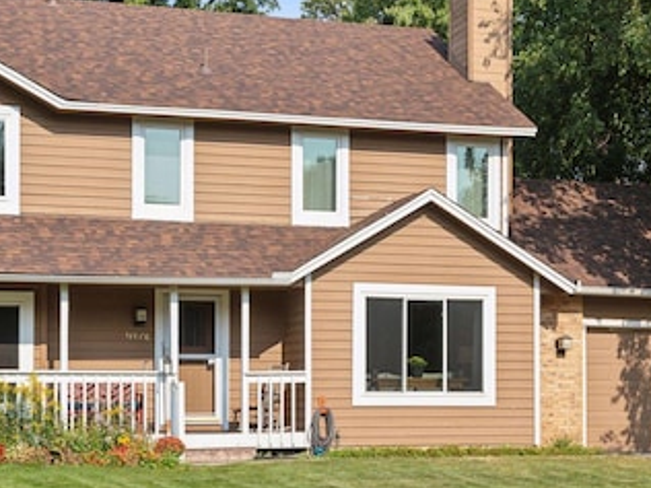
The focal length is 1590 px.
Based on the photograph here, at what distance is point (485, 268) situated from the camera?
76.8 ft

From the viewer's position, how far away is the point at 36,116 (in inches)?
926

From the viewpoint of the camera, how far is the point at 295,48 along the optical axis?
1075 inches

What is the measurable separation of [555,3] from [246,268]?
9788mm

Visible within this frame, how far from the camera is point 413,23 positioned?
36488 millimetres

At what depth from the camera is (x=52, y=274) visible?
70.8ft

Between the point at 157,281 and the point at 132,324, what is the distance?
1529 mm

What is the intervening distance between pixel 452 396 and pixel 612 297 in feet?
11.8

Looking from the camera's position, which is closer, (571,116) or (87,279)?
(87,279)

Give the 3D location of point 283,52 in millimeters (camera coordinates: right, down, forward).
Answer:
(-715, -3246, 27005)

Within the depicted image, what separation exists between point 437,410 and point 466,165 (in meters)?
4.50

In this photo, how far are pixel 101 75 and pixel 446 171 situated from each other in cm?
563

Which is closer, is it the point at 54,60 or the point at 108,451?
the point at 108,451

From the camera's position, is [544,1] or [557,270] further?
[544,1]

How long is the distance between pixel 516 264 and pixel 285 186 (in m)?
3.82

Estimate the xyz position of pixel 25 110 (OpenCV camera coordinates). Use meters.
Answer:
(-4.40, -1.97, 23.44)

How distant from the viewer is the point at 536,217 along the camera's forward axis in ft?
87.9

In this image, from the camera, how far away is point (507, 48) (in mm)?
27164

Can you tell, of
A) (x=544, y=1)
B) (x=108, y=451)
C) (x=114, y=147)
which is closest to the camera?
(x=108, y=451)

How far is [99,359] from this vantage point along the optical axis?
76.2 feet

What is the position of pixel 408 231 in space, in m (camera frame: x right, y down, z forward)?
(1.21, -0.18, 23.02)

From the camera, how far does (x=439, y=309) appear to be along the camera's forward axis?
2313 cm

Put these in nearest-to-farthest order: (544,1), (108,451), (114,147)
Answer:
(108,451), (114,147), (544,1)
